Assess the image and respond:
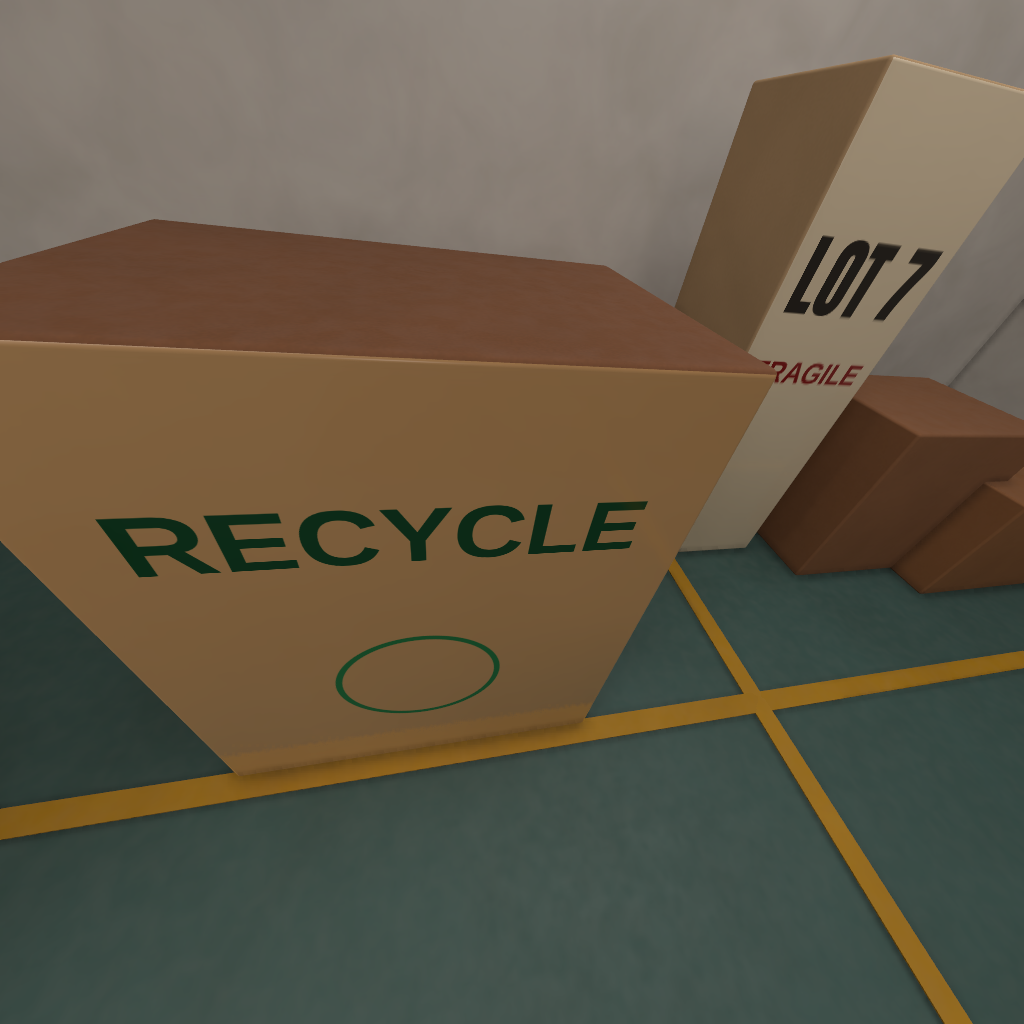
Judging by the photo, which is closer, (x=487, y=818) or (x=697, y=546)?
(x=487, y=818)

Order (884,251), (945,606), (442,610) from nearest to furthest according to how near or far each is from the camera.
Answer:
(442,610), (884,251), (945,606)

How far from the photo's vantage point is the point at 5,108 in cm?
125.2

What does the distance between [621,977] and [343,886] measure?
1.961 feet

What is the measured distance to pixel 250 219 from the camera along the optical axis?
1.529 metres

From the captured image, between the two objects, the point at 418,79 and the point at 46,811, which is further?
the point at 418,79

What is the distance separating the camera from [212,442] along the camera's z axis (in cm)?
41.8

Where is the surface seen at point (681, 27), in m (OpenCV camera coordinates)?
(0.590, -1.687, 1.403)

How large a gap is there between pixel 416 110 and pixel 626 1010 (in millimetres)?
2523

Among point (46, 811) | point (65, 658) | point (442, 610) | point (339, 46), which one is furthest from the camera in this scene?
point (339, 46)

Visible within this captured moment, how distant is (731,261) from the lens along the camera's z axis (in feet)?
3.989

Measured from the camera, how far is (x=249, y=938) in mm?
791

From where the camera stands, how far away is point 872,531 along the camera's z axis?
1.615 meters

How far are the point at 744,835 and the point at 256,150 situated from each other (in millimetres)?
2584

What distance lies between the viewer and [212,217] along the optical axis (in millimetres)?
1506

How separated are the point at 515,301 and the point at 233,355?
14.92 inches

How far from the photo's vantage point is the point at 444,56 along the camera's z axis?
1.347 meters

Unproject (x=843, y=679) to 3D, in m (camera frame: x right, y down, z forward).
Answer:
(1.131, 0.572, 1.375)

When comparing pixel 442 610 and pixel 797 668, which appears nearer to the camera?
pixel 442 610

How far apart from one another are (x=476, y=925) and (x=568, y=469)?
0.981 meters

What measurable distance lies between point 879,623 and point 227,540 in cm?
215.4

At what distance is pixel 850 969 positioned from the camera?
0.856m

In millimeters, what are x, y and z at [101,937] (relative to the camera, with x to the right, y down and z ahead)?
(-785, 814, 770)
